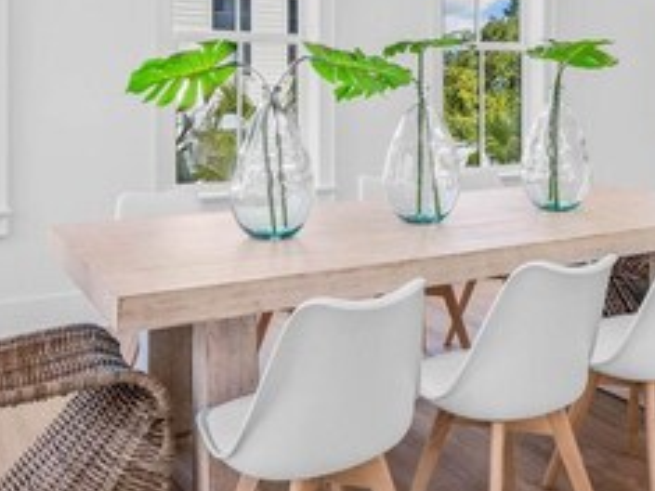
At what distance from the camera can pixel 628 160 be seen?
19.6 feet

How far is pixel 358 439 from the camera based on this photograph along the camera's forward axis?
178 cm

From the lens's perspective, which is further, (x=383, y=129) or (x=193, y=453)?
(x=383, y=129)

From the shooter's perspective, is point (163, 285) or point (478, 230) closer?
point (163, 285)

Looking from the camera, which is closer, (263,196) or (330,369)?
(330,369)

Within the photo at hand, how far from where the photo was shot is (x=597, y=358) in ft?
7.36

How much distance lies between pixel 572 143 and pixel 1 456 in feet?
6.98

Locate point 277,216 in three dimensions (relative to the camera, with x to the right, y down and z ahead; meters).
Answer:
(-0.13, -0.09, 2.29)

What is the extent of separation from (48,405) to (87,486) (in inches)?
51.3

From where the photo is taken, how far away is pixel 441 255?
2074 millimetres

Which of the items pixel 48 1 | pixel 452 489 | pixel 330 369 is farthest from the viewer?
pixel 48 1

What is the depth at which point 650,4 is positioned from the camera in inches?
231

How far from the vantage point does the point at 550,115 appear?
2689 mm

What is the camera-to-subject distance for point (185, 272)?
191 cm

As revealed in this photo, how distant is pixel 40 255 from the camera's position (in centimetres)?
413

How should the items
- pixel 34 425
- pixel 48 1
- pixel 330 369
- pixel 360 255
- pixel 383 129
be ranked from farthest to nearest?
1. pixel 383 129
2. pixel 48 1
3. pixel 34 425
4. pixel 360 255
5. pixel 330 369

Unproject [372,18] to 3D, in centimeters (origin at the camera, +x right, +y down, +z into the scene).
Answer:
(27, -134, 476)

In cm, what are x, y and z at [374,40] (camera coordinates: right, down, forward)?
(28, -122, 480)

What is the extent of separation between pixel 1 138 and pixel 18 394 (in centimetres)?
221

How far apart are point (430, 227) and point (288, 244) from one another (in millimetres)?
482

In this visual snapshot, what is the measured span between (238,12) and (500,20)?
188cm

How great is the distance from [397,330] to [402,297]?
76 mm

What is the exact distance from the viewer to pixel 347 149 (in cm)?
483
